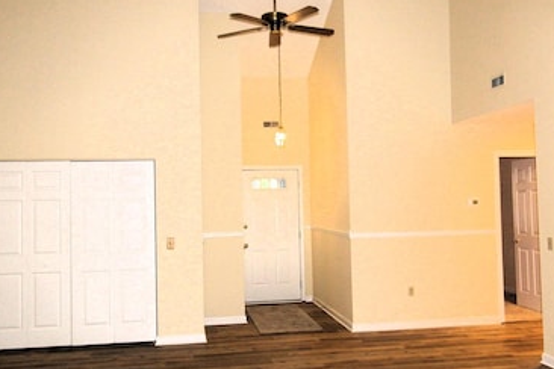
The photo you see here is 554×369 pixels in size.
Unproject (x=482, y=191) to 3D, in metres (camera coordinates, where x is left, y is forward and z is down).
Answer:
(-2.56, 6.17, 0.09)

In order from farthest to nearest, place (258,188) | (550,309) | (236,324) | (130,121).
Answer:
(258,188) > (236,324) > (130,121) > (550,309)

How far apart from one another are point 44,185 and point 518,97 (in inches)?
198

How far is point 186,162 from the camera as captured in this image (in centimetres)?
549

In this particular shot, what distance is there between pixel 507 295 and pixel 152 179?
5.89 m

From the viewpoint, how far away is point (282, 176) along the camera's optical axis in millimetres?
7938

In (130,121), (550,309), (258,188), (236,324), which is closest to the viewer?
(550,309)

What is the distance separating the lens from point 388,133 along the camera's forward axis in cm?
602

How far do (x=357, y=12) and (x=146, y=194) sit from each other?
11.0 feet

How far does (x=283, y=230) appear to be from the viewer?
7921 mm

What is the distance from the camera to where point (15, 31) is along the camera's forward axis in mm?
5216

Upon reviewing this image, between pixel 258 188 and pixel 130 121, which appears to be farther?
pixel 258 188

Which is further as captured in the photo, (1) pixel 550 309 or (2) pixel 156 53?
(2) pixel 156 53

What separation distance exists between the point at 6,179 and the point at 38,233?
2.22 feet

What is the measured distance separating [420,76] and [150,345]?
14.8 ft

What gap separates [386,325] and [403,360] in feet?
3.79

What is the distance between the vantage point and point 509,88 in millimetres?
5047

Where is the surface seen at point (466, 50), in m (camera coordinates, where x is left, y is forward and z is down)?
(-2.22, 5.79, -1.57)

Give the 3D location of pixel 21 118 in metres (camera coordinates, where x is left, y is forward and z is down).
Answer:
(2.77, 5.19, -0.71)

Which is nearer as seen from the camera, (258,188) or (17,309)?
(17,309)

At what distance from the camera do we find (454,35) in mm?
6054

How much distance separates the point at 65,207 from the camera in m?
5.27

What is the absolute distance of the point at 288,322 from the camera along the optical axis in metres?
6.36
